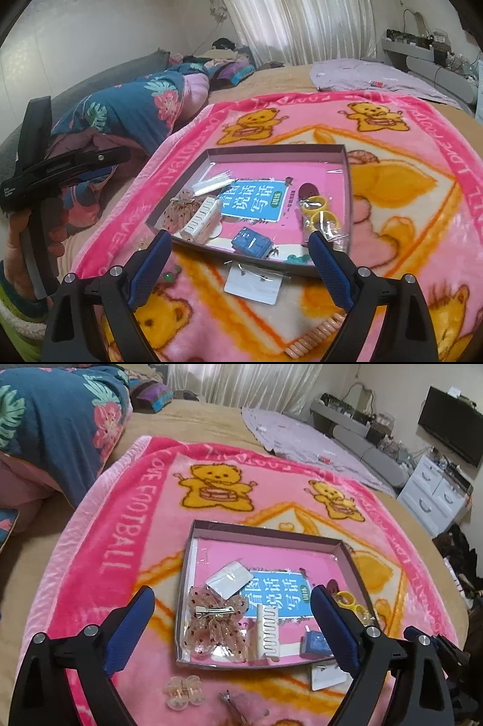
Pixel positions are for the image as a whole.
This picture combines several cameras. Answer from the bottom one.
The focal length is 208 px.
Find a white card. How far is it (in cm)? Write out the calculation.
Pixel: (230, 580)
Edge pixels: (218, 570), (239, 591)
Size in pixels = sqrt((239 - 218)^2 + (591 - 570)^2) = 30 px
Physical size: about 4.1 cm
Distance = focal length * physical size / size in pixels = 208 * 4.1 / 30 = 28.4 cm
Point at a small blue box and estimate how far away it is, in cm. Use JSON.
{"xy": [314, 644], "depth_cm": 22.7}
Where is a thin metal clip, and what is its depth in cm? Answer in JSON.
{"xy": [234, 706], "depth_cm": 16.1}
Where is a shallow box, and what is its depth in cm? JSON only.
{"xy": [342, 545], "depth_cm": 38.2}
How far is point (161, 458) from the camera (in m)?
0.508
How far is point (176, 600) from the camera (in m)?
0.267
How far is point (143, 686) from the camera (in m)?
0.171
